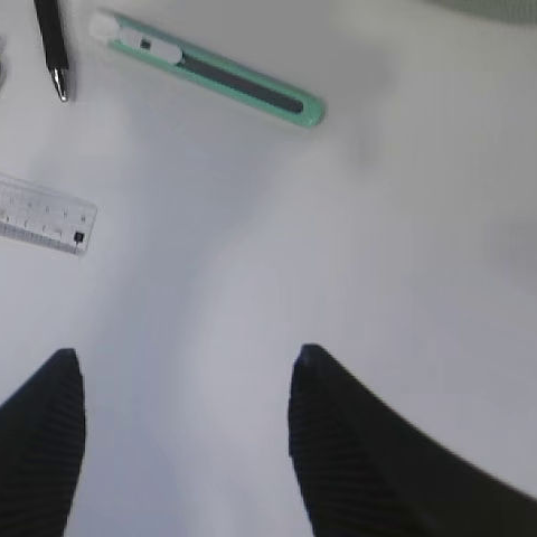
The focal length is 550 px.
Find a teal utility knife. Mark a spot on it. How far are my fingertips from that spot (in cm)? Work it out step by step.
Where the fingertips would meet: at (183, 362), depth ≈ 12.1 cm
Teal utility knife: at (137, 39), depth ≈ 28.8 cm
Forward = object depth − fingertip depth = 28.8 − 12.1 = 16.7 cm
Right of the fingertips ≈ -2.6 cm
Down from the fingertips ≈ -13.4 cm
Distance = √(forward² + right² + down²) = √(16.7² + (-2.6)² + (-13.4)²) = 21.6 cm
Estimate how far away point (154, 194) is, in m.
0.304
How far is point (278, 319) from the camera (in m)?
0.307
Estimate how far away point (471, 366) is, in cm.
30.1
